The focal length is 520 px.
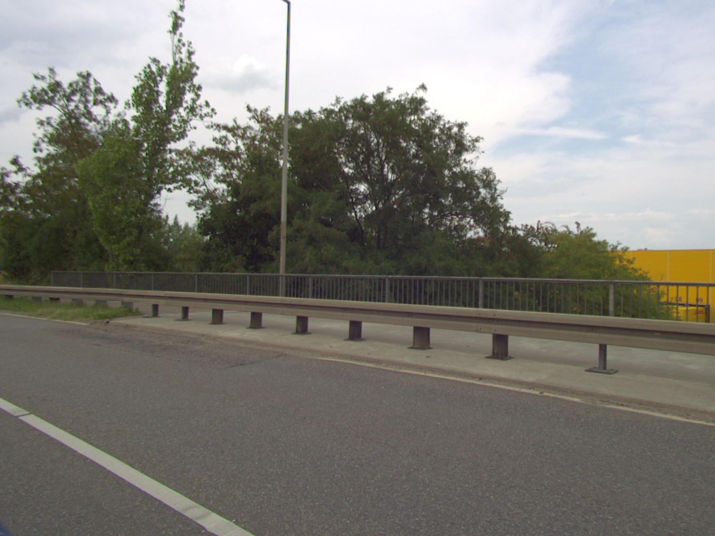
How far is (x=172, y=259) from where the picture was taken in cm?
3019

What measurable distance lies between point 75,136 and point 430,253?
16855 mm

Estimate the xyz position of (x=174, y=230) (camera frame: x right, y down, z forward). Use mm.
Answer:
(-20754, -4182, 61169)

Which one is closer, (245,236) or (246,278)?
(246,278)

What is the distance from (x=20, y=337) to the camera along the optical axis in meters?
10.2

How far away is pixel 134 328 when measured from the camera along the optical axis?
1096 cm

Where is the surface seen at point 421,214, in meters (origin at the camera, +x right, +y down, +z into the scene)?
(2.12, -1.72, 17.22)

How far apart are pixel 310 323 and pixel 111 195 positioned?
518 inches

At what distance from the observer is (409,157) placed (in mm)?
17558

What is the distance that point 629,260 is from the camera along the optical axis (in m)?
31.7

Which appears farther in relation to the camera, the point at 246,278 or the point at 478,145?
the point at 478,145

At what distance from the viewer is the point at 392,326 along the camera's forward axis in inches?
394

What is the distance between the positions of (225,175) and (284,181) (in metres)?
9.71

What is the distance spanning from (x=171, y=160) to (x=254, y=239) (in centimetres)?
431

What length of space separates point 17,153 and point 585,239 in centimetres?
2812

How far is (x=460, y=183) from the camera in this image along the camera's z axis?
19556 mm

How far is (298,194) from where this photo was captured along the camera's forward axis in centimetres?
1759

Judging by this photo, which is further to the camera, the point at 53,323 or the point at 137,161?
the point at 137,161

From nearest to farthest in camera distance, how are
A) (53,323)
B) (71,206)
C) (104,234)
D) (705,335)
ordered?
1. (705,335)
2. (53,323)
3. (104,234)
4. (71,206)

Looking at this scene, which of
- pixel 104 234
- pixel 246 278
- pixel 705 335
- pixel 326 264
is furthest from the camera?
pixel 104 234

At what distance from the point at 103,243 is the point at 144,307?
734 cm

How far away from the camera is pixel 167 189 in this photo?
20416mm

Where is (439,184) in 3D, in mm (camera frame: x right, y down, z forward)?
(2837, -2784, 17850)
